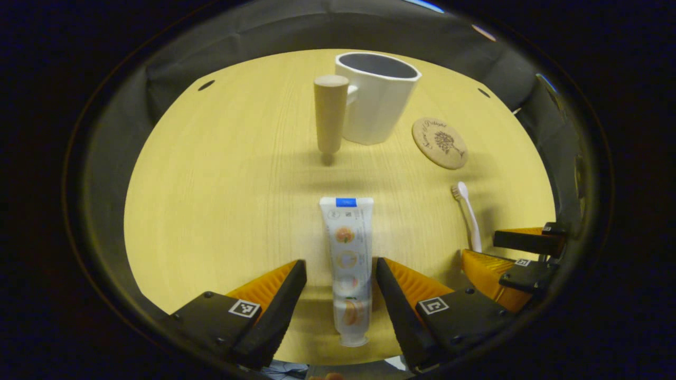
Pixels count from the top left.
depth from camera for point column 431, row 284 approximately 8.6 cm
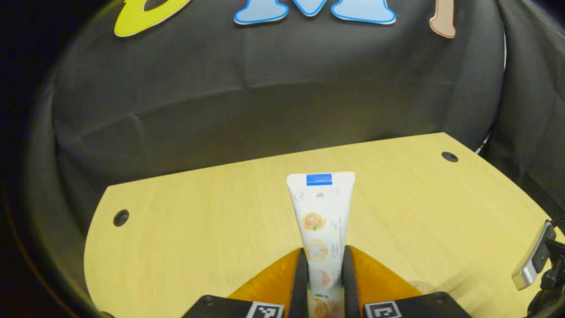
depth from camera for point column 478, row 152 approximately 55.8 cm
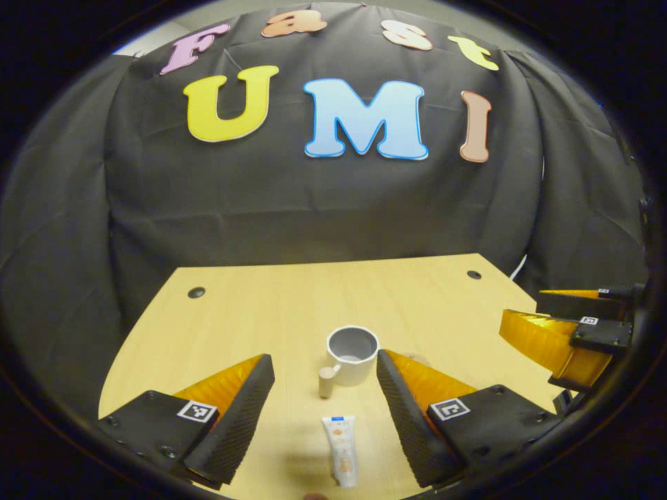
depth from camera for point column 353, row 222 approximately 63.1 cm
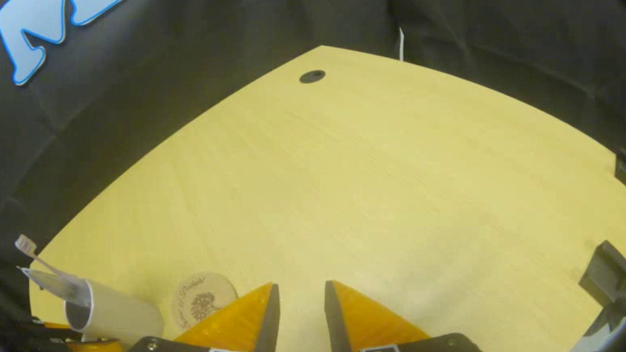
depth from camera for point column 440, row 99 approximately 34.4 cm
